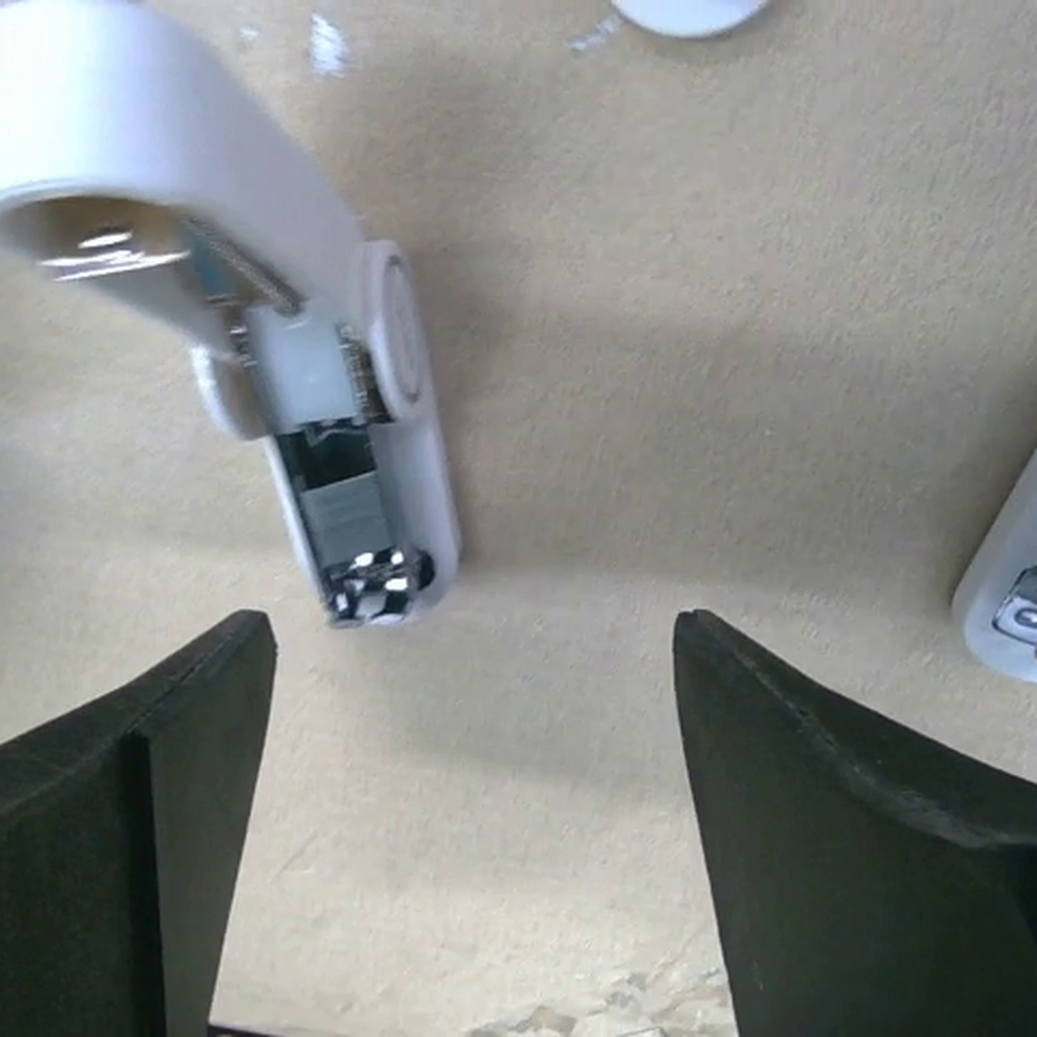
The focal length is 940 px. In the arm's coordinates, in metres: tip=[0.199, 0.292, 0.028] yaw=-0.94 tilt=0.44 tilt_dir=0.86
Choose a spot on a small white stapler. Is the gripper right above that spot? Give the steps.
Small white stapler: pixel (143, 184)
Where the gripper would land: (485, 567)
Error right in the image ≈ -0.019 m
Error up in the image ≈ 0.073 m
Image right, in the arm's axes = (cos(yaw), sin(yaw)) = (cos(-0.94), sin(-0.94)) = (0.590, -0.808)
Image up, in the arm's axes = (-sin(yaw), cos(yaw)) = (0.808, 0.590)
Move = error right × image right + error up × image up = -0.019 × (0.590, -0.808) + 0.073 × (0.808, 0.590) = (0.048, 0.058) m
Goal = tip + move = (0.199, 0.292) + (0.048, 0.058) = (0.247, 0.350) m
Distance to move = √(0.048² + 0.058²) = 0.075 m
Lined up (within 0.02 m)? 0.075 ≥ 0.02, so no
